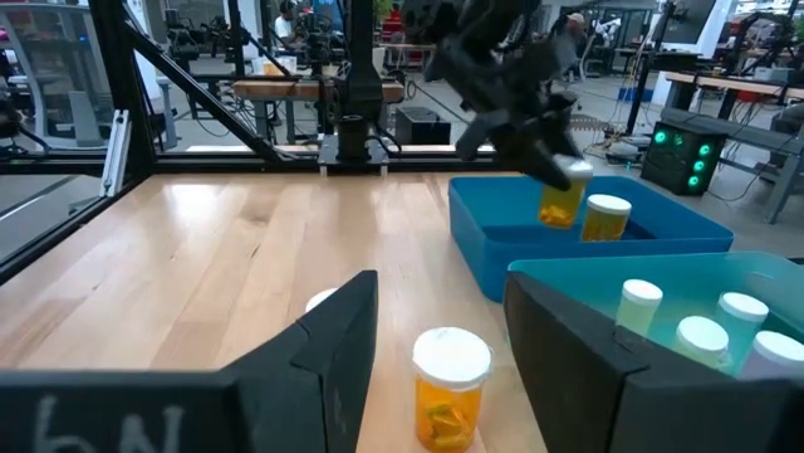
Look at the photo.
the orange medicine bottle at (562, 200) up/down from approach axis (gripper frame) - Down: 6.7 centimetres
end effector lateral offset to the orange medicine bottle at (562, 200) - Right: 15.7 centimetres
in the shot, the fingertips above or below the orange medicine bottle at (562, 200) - Below
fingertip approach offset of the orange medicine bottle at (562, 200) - 31.0 centimetres
